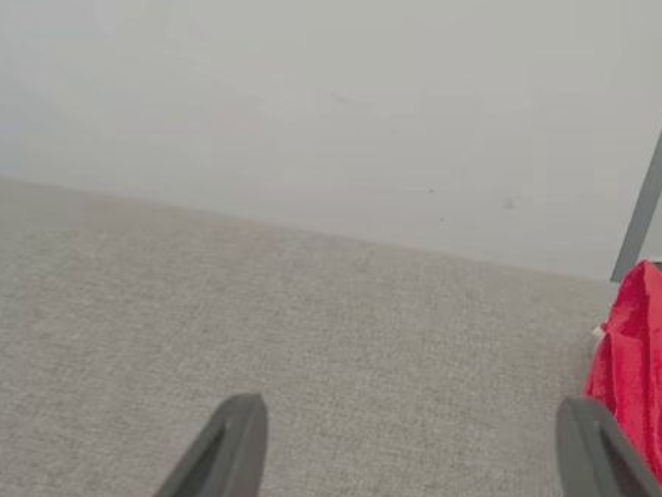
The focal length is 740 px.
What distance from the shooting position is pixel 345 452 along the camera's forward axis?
0.265 meters

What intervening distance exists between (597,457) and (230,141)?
547mm

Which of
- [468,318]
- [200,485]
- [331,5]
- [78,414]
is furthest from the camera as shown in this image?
[331,5]

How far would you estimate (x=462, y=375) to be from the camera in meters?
0.310

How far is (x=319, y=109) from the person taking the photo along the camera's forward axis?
586 millimetres

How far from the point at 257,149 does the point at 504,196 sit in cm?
20.4

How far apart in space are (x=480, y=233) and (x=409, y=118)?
0.115 m

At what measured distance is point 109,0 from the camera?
1.889 ft

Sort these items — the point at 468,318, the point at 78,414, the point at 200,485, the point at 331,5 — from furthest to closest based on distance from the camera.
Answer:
the point at 331,5 → the point at 468,318 → the point at 78,414 → the point at 200,485

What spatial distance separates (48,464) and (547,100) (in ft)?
1.439

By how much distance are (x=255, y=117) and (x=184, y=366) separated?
1.101 feet

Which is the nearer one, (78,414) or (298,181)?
(78,414)

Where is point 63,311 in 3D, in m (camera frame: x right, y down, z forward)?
(-0.113, 0.027, 0.322)

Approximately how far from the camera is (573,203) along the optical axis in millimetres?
586

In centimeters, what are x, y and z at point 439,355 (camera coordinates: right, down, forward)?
(4.8, 4.8, 32.0)

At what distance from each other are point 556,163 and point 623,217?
0.074m

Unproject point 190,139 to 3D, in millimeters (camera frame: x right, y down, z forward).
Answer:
(-113, -87, 616)

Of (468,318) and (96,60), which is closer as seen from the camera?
(468,318)

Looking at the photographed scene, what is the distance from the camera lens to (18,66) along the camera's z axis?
61.1 centimetres

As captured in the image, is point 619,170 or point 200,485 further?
point 619,170

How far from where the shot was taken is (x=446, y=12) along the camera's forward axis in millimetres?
537

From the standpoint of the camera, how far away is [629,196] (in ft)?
1.886

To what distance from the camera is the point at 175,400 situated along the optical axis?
0.923ft
